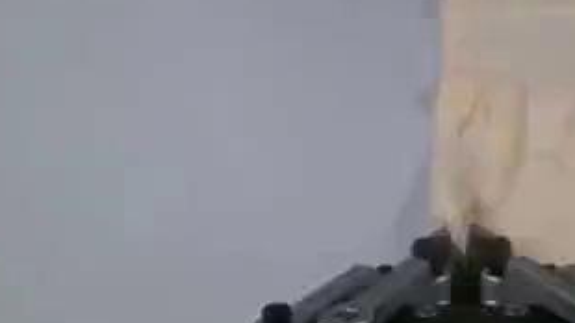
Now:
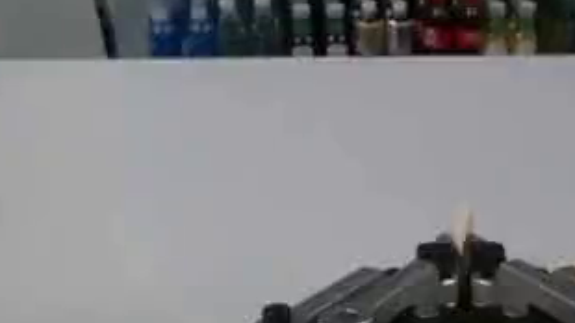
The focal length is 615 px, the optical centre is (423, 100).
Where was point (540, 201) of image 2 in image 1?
out of view
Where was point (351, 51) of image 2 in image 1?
out of view
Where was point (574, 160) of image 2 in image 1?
out of view
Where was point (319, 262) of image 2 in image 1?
[471, 129]
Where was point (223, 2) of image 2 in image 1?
out of view
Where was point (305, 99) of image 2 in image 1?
out of view
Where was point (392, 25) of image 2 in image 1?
out of view
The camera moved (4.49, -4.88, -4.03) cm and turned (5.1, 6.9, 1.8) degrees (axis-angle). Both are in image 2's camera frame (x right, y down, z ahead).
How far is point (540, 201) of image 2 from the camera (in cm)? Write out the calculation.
In image 1: out of view, so can't triangulate
Depth by eye ≈ 39.4 cm
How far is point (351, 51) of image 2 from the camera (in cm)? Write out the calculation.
In image 1: out of view, so can't triangulate
Depth by eye ≈ 137.4 cm
